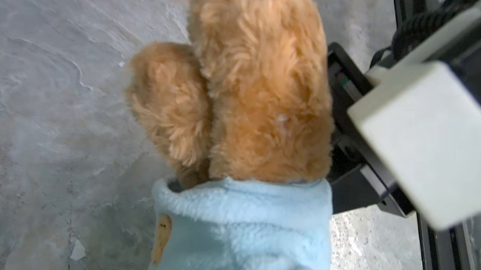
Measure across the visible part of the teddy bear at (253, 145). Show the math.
Real size ≈ 8.0 cm
Opposite edges: (154, 145), (330, 146)
Size in pixels = √((330 − 154)² + (146 − 145)²) = 176 px
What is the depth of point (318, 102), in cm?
8.8
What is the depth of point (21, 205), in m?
0.265
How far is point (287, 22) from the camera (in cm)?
8.1
